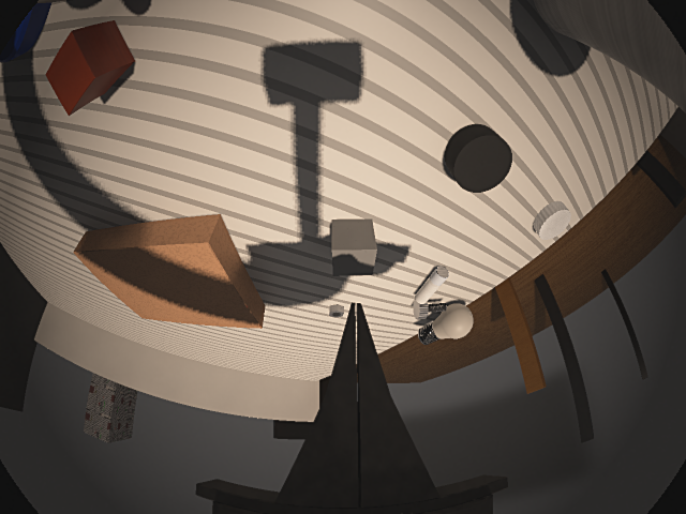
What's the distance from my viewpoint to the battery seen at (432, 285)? Around 8.9 inches
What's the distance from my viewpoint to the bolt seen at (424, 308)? Around 10.0 inches
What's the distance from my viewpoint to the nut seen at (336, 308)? Around 10.6 inches
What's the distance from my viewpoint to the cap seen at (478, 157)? Around 4.6 inches
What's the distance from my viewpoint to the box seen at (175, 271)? Around 6.6 inches
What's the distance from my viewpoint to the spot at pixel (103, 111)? Around 3.3 inches
